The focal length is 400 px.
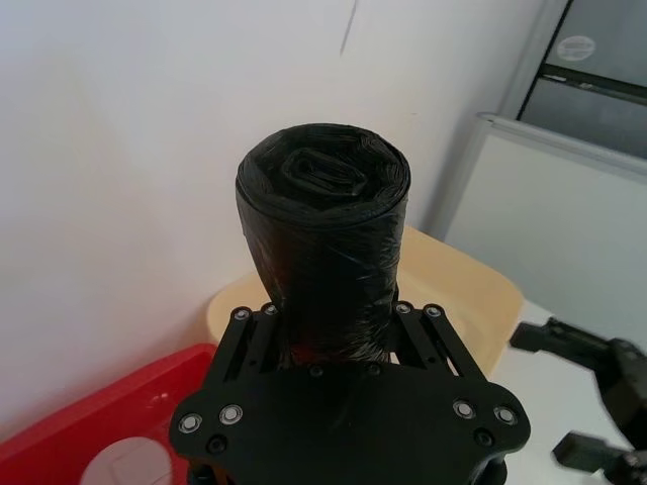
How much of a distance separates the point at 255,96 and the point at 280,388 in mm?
271

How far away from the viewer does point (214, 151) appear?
1.038 ft

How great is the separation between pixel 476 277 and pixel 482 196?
30.5 cm

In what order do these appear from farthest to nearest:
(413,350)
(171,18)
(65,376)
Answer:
1. (65,376)
2. (171,18)
3. (413,350)

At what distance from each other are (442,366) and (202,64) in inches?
9.83

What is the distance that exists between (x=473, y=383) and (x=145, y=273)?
0.916 feet

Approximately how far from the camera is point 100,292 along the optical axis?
0.963ft

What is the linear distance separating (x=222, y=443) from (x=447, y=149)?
0.734 meters

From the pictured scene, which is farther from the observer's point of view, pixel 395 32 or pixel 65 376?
pixel 395 32

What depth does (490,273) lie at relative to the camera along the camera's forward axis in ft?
1.737

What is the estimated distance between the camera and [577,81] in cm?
85.9

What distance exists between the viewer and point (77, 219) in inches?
10.18

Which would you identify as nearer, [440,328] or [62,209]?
[440,328]

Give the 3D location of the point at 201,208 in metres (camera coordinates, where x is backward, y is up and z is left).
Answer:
(-0.333, 0.023, 0.103)

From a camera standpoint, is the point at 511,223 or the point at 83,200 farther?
the point at 511,223

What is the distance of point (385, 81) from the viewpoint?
0.465 m

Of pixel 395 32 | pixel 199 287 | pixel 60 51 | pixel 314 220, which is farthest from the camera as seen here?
pixel 395 32

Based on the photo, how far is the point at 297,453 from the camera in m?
0.086

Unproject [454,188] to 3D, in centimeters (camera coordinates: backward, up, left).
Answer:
(-82.1, 9.9, -26.7)

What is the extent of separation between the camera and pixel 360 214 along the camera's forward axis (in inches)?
3.95

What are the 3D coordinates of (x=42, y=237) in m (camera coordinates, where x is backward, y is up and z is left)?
(-0.247, -0.001, 0.177)

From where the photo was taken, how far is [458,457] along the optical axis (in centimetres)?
8.5

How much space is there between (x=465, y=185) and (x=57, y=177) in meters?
0.725
